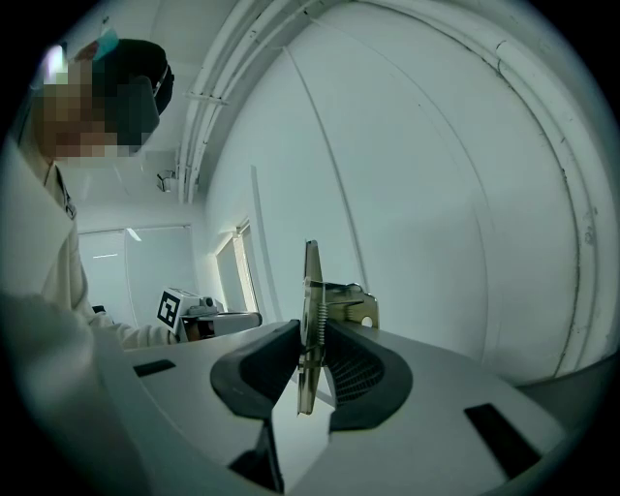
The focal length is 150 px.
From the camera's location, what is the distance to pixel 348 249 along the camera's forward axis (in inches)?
16.03

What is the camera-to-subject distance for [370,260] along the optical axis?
0.36m

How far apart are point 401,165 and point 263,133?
77.6 cm

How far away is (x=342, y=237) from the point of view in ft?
1.37

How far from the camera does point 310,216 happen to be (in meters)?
0.50

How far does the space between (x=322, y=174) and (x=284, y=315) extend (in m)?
0.61

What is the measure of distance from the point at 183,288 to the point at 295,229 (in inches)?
95.03

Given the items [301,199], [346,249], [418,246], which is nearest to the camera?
[418,246]

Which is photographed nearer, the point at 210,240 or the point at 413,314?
the point at 413,314

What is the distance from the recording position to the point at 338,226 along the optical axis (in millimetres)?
423

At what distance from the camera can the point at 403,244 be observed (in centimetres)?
30.3

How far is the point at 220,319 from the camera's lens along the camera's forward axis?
0.23 meters

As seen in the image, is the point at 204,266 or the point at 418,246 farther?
the point at 204,266

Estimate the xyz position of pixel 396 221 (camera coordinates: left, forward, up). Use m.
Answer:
(-0.195, 0.309, 0.061)

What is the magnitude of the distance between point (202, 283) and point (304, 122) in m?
2.48

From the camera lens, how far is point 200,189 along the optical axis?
2.08 m

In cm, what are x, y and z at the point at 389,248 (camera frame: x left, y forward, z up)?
(-18.5, 32.6, -0.2)
